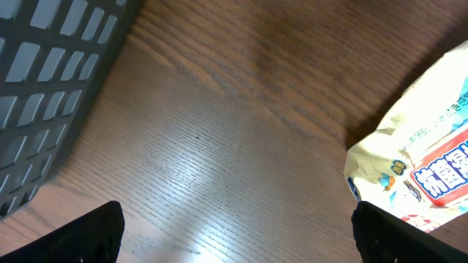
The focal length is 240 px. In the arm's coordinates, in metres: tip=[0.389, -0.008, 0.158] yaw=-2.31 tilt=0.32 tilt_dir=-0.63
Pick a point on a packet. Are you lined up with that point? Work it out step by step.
Packet: pixel (405, 172)
Where the gripper would land: (240, 142)
Offset right in the picture ≈ 0.157 m
Offset up in the picture ≈ -0.021 m
Picture right, in the arm's axes = (cos(yaw), sin(yaw)) = (cos(-2.31), sin(-2.31)) = (-0.674, -0.739)
Picture up, in the arm's axes = (-sin(yaw), cos(yaw)) = (0.739, -0.674)
Move = offset right × picture right + offset up × picture up = 0.157 × (-0.674, -0.739) + (-0.021) × (0.739, -0.674) = (-0.121, -0.102) m
New position = tip + move = (0.389, -0.008) + (-0.121, -0.102) = (0.268, -0.110) m
Length of the move = √((-0.121)² + (-0.102)²) = 0.158 m
Lined up (within 0.02 m)? 0.158 ≥ 0.02, so no
